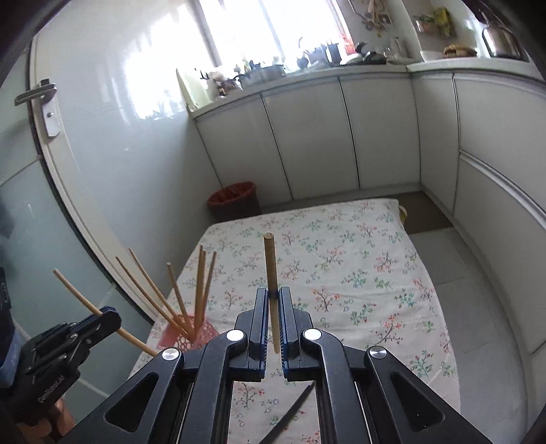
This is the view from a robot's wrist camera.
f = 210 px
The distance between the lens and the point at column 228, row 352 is 0.068 m.
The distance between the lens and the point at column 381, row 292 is 0.344 m.
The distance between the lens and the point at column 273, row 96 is 0.863 m.
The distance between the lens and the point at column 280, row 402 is 0.241 m.
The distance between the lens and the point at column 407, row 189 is 1.055 m.
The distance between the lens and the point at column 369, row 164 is 1.013 m.
